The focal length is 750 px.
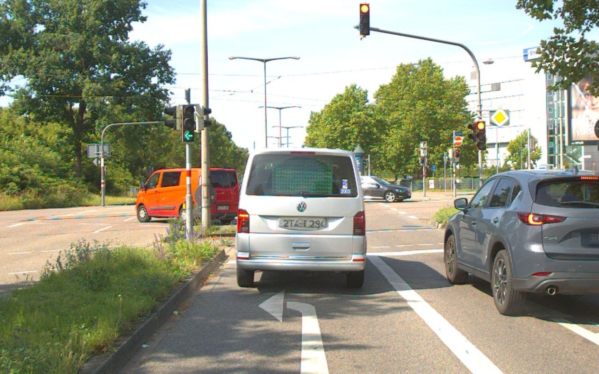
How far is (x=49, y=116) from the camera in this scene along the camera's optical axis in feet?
239

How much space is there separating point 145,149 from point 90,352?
65.1 metres

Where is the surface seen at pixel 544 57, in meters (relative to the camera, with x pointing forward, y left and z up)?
(15.92, -5.26, 2.65)

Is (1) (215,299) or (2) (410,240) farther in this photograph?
(2) (410,240)

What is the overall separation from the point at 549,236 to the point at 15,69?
211 feet

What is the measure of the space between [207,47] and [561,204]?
44.8ft

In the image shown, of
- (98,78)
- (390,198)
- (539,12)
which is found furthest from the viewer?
(98,78)

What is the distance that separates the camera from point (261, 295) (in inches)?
395

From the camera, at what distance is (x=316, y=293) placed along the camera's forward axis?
10135 mm

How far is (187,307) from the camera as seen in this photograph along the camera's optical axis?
9063mm

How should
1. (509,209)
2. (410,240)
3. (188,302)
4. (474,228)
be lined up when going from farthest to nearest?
(410,240), (474,228), (188,302), (509,209)

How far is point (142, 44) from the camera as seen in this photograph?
69.4 m

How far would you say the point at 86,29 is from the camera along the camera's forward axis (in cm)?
6658

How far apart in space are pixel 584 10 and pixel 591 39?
3.47 meters

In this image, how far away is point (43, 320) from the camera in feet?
21.6

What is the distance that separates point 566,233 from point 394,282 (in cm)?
376

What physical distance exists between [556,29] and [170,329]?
469 inches

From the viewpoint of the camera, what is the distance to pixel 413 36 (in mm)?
20969

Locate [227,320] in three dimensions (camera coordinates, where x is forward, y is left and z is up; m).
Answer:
(8.28, 0.79, -1.40)

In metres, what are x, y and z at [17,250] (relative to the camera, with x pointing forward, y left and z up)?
(18.40, 6.86, -1.48)

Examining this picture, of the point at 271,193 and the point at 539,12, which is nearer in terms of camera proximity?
the point at 271,193

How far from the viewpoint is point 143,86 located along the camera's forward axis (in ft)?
227
